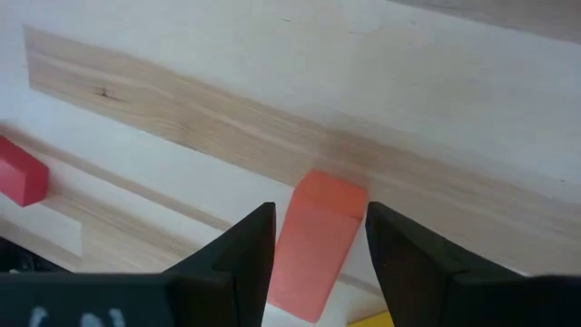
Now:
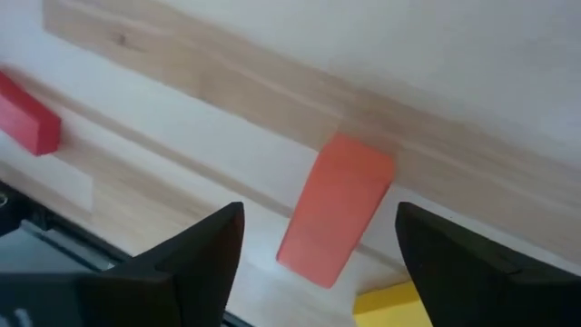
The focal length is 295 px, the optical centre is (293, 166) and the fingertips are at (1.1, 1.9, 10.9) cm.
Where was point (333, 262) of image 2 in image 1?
[317, 295]
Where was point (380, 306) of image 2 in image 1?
out of view
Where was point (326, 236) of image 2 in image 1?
[307, 272]
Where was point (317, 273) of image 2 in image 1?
[302, 308]
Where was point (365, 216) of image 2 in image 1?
[343, 248]
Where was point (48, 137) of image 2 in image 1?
[35, 187]
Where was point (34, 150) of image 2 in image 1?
[21, 200]
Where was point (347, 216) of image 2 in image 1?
[324, 251]
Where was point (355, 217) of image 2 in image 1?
[334, 249]
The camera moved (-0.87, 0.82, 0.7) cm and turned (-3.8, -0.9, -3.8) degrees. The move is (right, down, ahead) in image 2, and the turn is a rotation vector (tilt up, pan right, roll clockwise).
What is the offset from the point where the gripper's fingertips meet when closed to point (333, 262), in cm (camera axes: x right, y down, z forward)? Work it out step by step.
In image 1: (317, 295)
Lens distortion: small
With the camera's turn undone = (317, 295) rotated by (3.8, 0.9, 3.8) degrees = (313, 274)
Parallax in x = 313 - 333 = -20 px
Pixels from centre = 313 - 293 = 20 px
Depth = (focal length * move right - pixels from centre * move ahead) / parallax = (295 * (-0.87) - 20 * 0.7) / (-20) = (-256.65 - 14) / (-20) = -270.65 / (-20) = 13.5 cm
Right of the camera = (x - centre x) * depth / focal length = (333 - 293) * 13.5 / 295 = 1.8 cm
Down from the camera = (y - centre y) * depth / focal length = (262 - 166) * 13.5 / 295 = 4.4 cm
From the fingertips = (right, down, depth) - fingertips = (1.8, 4.4, 13.5) - (1.1, 1.9, 10.9) = (0.7, 2.5, 2.6) cm
Between the fingers? no
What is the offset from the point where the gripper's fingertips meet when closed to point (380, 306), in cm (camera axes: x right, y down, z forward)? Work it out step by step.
In image 1: out of view, so can't triangulate
Depth ≈ 15.4 cm
Right of the camera = (x - centre x) * depth / focal length = (380 - 293) * 15.4 / 295 = 4.5 cm
Down from the camera = (y - centre y) * depth / focal length = (306 - 166) * 15.4 / 295 = 7.3 cm
From the fingertips = (right, down, depth) - fingertips = (4.5, 7.3, 15.4) - (1.1, 1.9, 10.9) = (3.4, 5.4, 4.5) cm
Between the fingers? no
